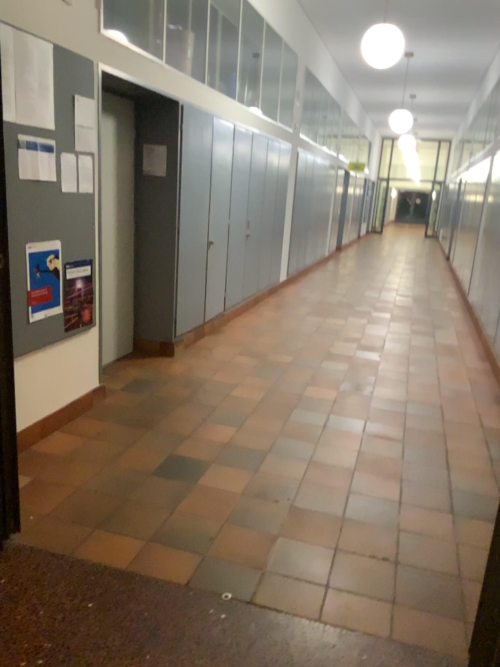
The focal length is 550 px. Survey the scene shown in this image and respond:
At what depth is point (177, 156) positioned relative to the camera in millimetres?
4570

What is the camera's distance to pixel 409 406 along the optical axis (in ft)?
13.4

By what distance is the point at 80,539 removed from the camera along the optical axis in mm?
2309

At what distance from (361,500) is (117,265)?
2.83 metres

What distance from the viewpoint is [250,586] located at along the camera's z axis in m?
2.10

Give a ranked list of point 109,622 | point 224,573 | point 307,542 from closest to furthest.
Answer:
1. point 109,622
2. point 224,573
3. point 307,542

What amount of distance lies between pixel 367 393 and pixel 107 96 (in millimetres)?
2993

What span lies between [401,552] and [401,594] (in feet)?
0.90

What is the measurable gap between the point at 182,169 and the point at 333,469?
2815 mm

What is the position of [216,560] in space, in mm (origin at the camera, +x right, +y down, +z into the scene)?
(-133, 949, 2236)

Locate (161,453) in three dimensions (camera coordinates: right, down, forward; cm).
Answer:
(-50, 72, 312)

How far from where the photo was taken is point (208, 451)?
3186mm

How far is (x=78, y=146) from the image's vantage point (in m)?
3.18

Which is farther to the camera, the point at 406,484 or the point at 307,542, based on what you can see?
the point at 406,484

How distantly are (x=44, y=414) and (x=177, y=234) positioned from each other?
6.83 ft

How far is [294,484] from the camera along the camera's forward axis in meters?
2.88

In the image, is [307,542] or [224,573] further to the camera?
[307,542]

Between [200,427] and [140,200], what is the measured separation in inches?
86.9

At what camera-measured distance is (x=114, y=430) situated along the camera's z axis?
11.0 ft

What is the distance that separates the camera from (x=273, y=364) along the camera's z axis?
4805mm

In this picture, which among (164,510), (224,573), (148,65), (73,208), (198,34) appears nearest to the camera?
(224,573)

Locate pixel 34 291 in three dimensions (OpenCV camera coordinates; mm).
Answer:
(-1137, -182, 2912)

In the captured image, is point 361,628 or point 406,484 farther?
point 406,484
